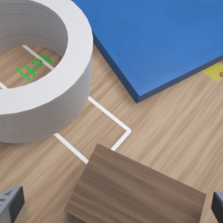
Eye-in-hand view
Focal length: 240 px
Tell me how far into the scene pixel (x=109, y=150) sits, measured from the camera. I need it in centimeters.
14.2 centimeters
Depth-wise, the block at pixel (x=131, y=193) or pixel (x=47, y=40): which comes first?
the block at pixel (x=131, y=193)
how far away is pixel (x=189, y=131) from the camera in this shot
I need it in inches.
7.4 inches
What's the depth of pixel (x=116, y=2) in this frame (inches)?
9.5 inches
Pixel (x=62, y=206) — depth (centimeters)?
15.5 centimeters
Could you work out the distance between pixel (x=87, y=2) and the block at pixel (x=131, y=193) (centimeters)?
19.1 centimeters
